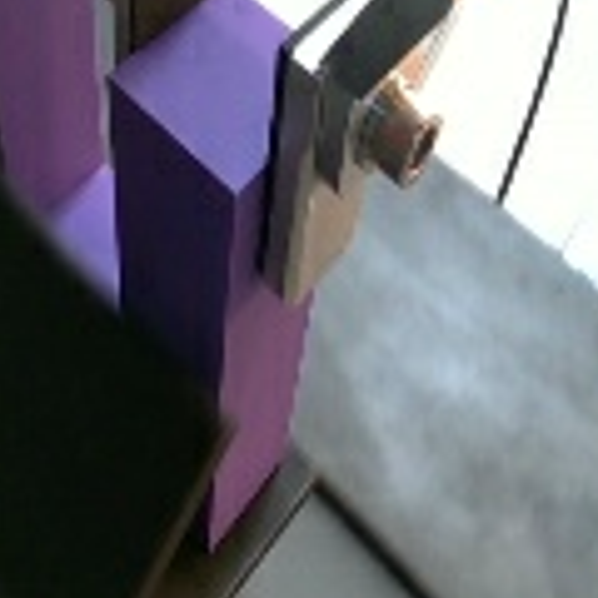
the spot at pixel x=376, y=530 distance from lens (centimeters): 36
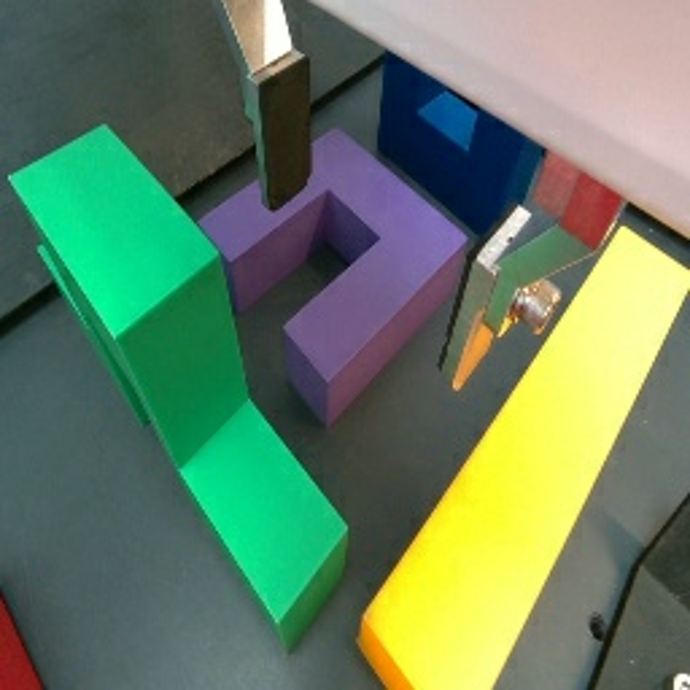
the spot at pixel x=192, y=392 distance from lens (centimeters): 13
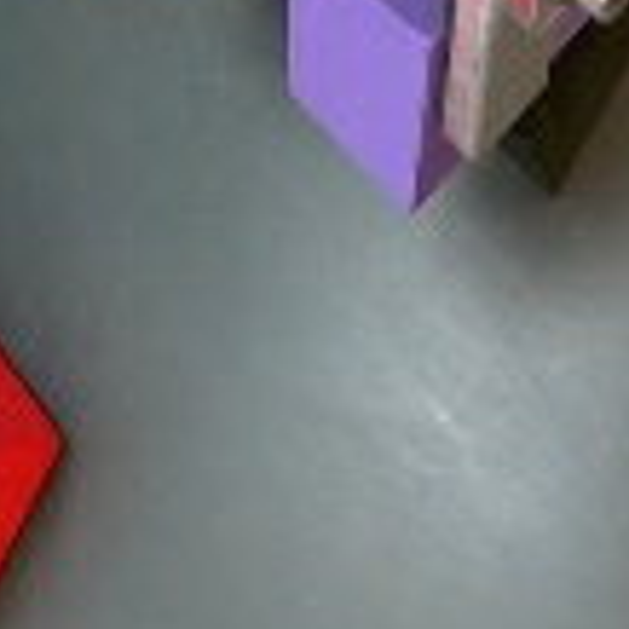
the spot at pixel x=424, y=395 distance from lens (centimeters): 22
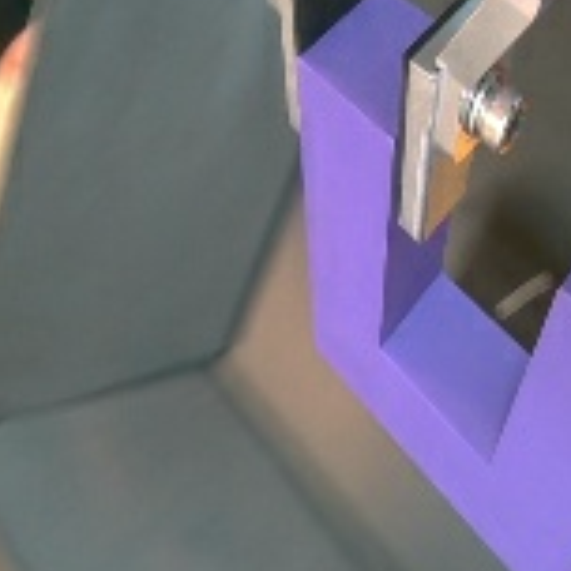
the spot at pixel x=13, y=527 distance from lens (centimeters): 50
